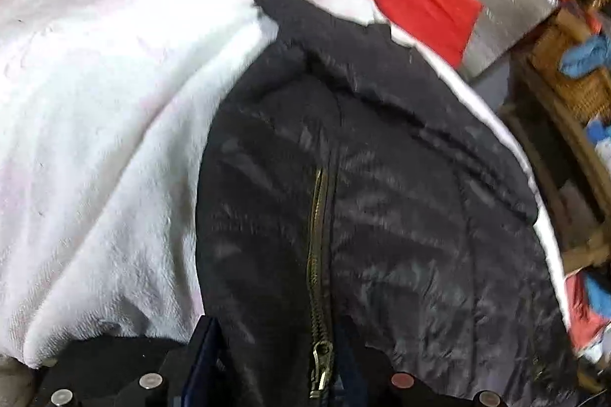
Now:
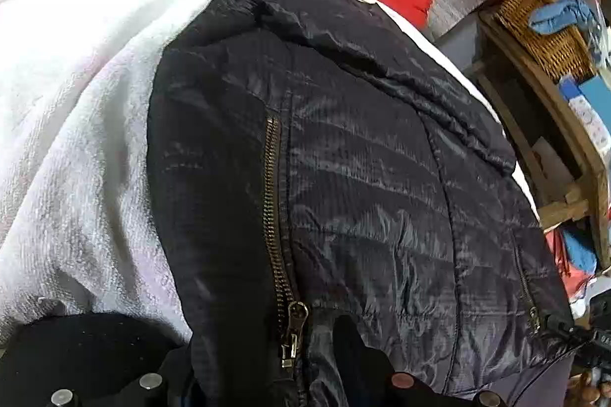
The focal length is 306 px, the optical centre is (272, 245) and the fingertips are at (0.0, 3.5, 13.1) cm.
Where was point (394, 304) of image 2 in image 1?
[417, 346]
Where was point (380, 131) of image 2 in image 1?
[416, 184]
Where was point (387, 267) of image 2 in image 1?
[415, 313]
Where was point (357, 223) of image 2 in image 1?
[391, 271]
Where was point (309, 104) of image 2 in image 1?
[354, 158]
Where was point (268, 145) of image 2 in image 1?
[315, 196]
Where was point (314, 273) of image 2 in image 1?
[349, 316]
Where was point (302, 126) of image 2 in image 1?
[347, 179]
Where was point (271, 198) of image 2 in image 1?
[316, 246]
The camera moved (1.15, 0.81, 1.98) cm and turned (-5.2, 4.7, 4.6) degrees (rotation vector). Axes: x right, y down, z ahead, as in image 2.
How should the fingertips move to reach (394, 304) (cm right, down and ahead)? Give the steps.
Same point in image 1: (417, 346)
Lens distortion: too large to triangulate
Depth by eye ≈ 17.6 cm
Right of the camera ≈ 7.5 cm
Down from the camera ≈ 3.6 cm
From the fingertips = (right, down, depth) - fingertips = (7.5, 3.6, 17.6) - (0.0, 3.5, 13.1) = (7.5, 0.1, 4.5) cm
Is that point where the fingertips would close? no
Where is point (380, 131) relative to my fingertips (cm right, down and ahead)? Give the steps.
Same point in image 1: (416, 184)
Lens distortion: too large to triangulate
Depth by eye ≈ 21.7 cm
Right of the camera ≈ 8.4 cm
Down from the camera ≈ -9.0 cm
From the fingertips = (right, down, depth) - fingertips = (8.4, -9.0, 21.7) - (0.0, 3.5, 13.1) = (8.4, -12.5, 8.6) cm
Is that point where the fingertips would close? no
